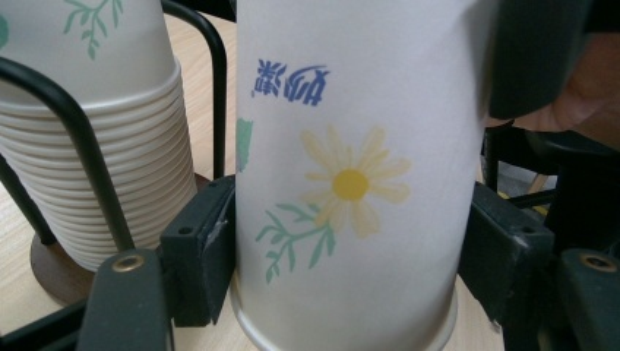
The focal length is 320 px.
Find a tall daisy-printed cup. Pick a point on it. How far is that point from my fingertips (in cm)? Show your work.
Where the fingertips would meet: at (337, 196), depth: about 11.4 cm
Tall daisy-printed cup: at (360, 84), depth: about 4.6 cm
Ahead = object depth - fingertip depth = 4.6 - 11.4 = -6.8 cm
Right of the fingertips: about -0.2 cm
Down from the fingertips: about -2.1 cm
Total distance = sqrt(ahead^2 + right^2 + down^2) = sqrt((-6.8)^2 + (-0.2)^2 + (-2.1)^2) = 7.1 cm
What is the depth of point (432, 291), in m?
0.061
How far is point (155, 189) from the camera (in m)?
0.142
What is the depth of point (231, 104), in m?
0.339
